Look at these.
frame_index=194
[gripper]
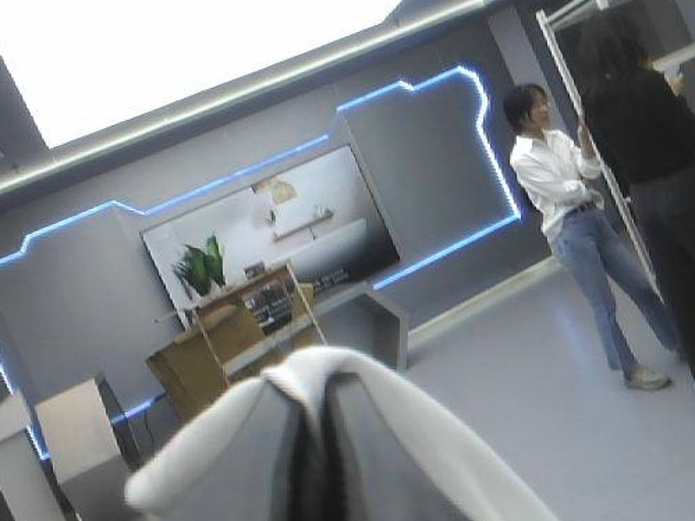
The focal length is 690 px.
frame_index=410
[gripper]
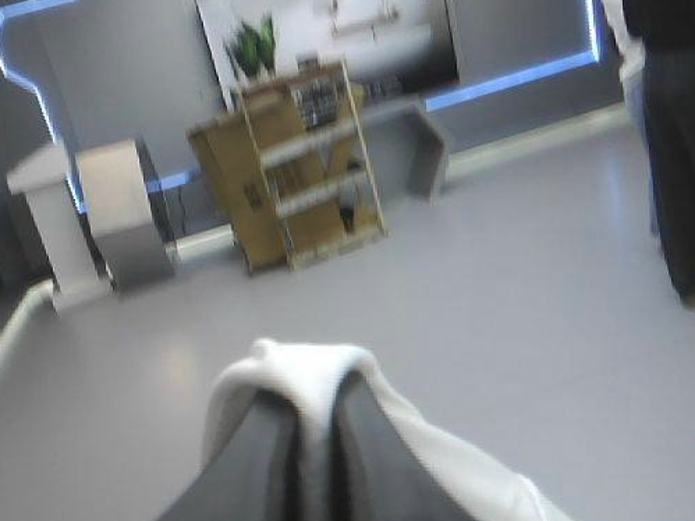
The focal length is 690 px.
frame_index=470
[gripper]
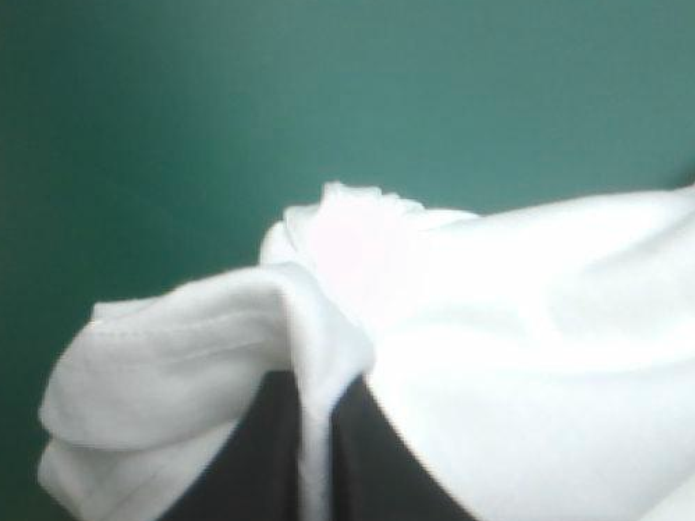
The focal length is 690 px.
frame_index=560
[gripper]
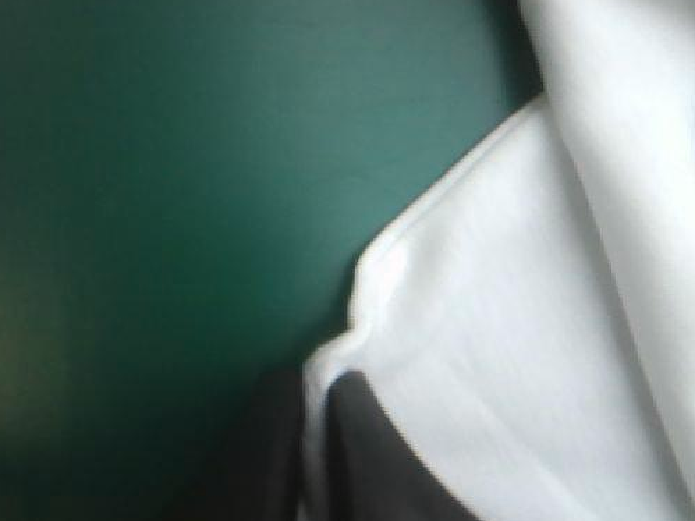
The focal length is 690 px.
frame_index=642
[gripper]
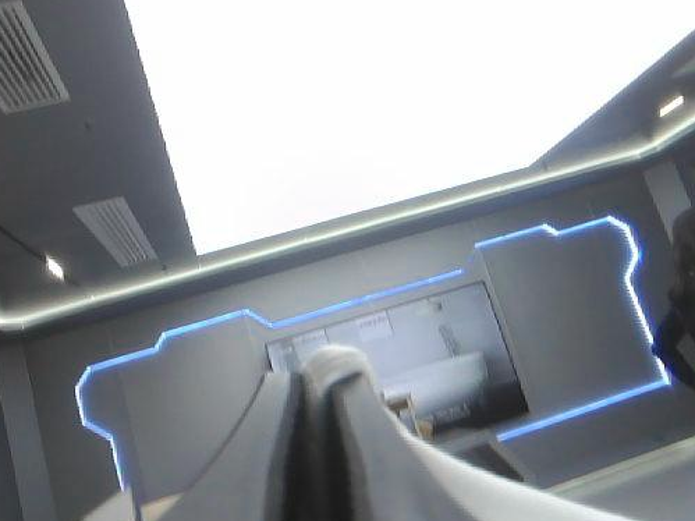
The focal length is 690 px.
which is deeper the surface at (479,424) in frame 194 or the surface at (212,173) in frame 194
The surface at (212,173) in frame 194 is the more distant one.
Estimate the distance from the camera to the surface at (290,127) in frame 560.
It's roughly 0.13 meters from the lens.
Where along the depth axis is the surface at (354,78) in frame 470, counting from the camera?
Roughly 0.22 meters from the viewpoint.
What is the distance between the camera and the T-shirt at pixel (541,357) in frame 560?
Roughly 0.13 meters.
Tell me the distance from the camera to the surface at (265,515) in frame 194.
0.07 meters or so.
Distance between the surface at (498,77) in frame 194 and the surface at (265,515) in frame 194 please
Straight line: 7.19 meters.
